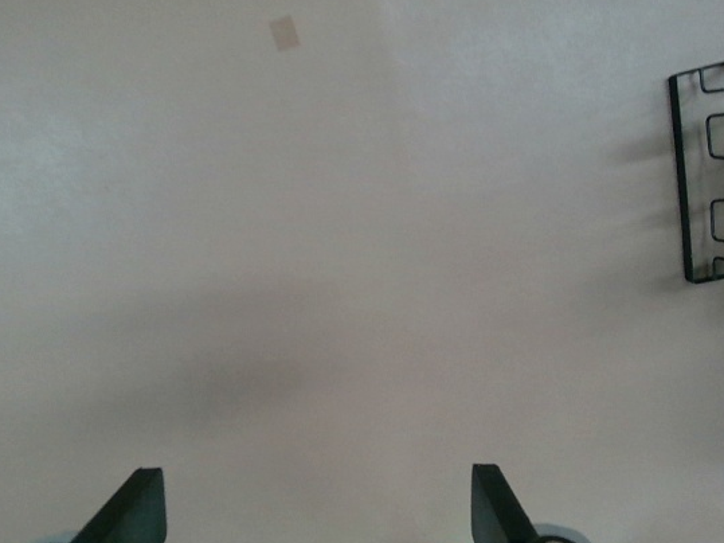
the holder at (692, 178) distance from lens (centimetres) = 56.8
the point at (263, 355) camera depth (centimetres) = 60.8
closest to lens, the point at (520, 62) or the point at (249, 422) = point at (520, 62)
